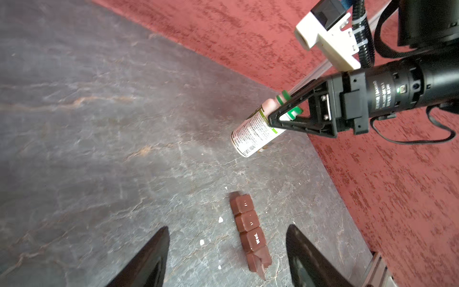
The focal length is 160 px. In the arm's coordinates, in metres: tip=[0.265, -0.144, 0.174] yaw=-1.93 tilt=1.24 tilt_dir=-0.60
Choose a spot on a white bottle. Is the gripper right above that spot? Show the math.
White bottle: at (254, 134)
Going straight down, the gripper lands at: (147, 264)
Offset right in the picture ≈ 0.073 m
Offset up in the picture ≈ 0.141 m
Picture right, in the arm's axes = (cos(yaw), sin(yaw)) = (cos(-1.93), sin(-1.93)) = (-0.352, -0.936)
Picture up, in the arm's axes = (-sin(yaw), cos(yaw)) = (0.936, -0.352)
Move = offset right * picture right + offset up * picture up = 0.073 * (-0.352, -0.936) + 0.141 * (0.936, -0.352) = (0.106, -0.118) m
New position = tip + move = (0.265, -0.144) + (0.106, -0.118) = (0.371, -0.262) m
Distance to move = sqrt(0.106^2 + (-0.118)^2) = 0.159 m
Lined up (within 0.02 m)? 0.159 >= 0.02, so no
